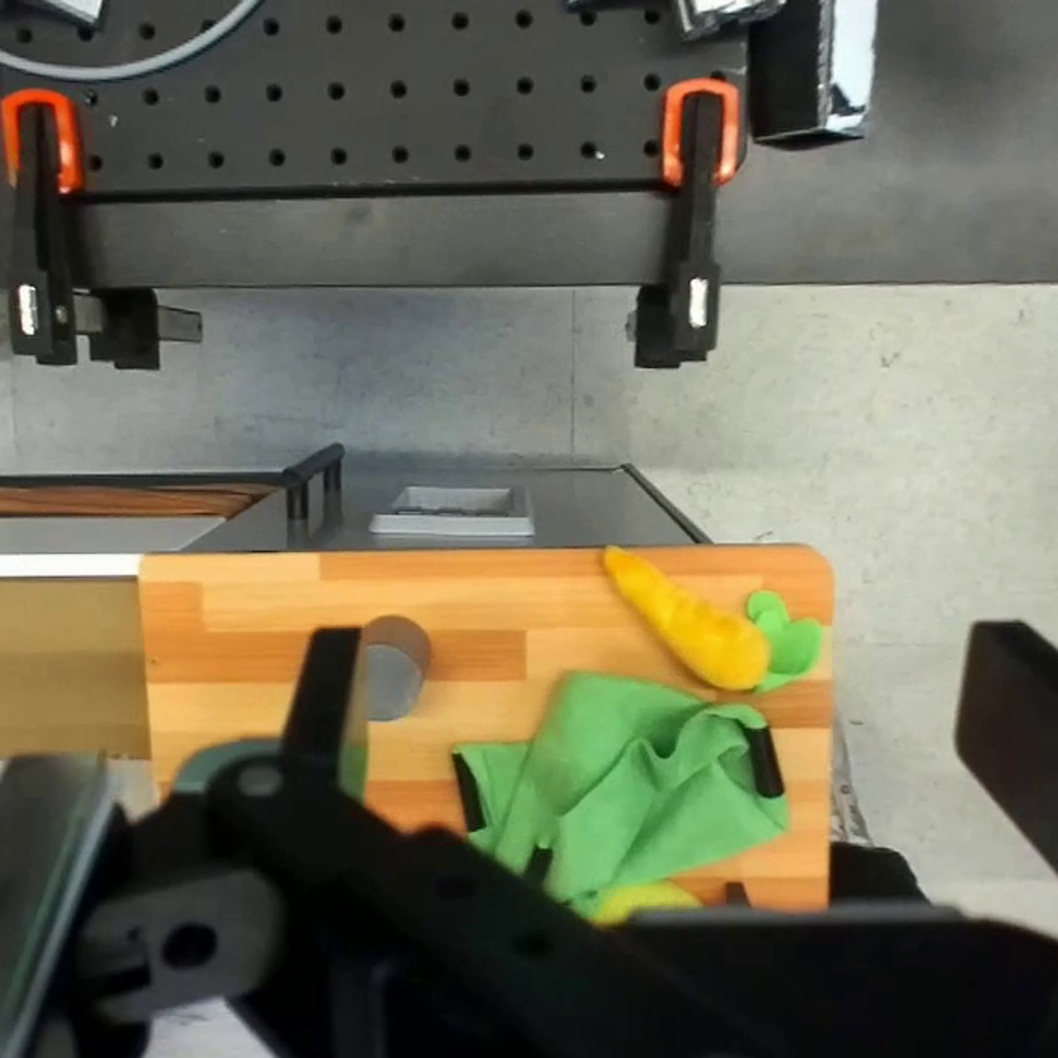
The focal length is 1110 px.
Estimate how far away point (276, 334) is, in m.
1.16
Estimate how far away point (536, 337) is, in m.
1.14
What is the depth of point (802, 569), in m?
0.61
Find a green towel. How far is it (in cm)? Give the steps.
Position in the image: (627, 794)
Edges: (577, 674), (656, 879)
Size in pixels = sqrt((656 - 577)^2 + (879 - 674)^2) = 220 px
Physical size: about 12.3 cm
Distance = focal length * physical size / size in pixels = 1110 * 12.3 / 220 = 62.1 cm
